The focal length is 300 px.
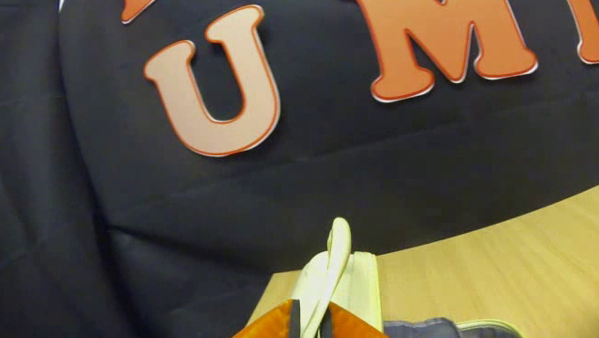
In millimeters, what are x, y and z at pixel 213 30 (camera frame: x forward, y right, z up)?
(521, -178, 323)

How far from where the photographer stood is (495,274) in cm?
45.3

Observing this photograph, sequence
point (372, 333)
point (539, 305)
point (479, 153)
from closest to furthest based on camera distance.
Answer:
point (372, 333), point (539, 305), point (479, 153)

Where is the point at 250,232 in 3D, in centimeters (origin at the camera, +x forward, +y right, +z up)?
(70.1, -12.3, -17.8)

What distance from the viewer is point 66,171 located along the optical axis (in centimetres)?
60.9

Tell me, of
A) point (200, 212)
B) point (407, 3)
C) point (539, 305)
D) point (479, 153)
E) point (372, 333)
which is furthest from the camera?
point (200, 212)

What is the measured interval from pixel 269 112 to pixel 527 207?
69.2 centimetres

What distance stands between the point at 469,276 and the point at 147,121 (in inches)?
32.04

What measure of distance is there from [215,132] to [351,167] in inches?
11.90

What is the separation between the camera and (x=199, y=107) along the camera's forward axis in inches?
23.31

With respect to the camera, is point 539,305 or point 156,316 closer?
point 539,305

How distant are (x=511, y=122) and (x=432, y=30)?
0.931 feet

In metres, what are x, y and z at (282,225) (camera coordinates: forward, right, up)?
(0.683, -0.042, -0.152)

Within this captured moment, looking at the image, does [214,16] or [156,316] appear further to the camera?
[156,316]

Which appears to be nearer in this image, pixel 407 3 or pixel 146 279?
pixel 407 3

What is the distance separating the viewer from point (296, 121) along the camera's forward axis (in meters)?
0.575

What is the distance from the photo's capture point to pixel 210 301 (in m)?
0.772

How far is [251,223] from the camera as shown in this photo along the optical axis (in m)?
0.689

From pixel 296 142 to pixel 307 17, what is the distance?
0.937ft

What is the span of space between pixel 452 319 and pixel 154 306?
0.822 metres

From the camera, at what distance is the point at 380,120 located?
1.816ft

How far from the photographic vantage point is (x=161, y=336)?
0.724 metres

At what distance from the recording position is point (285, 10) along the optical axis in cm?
48.9
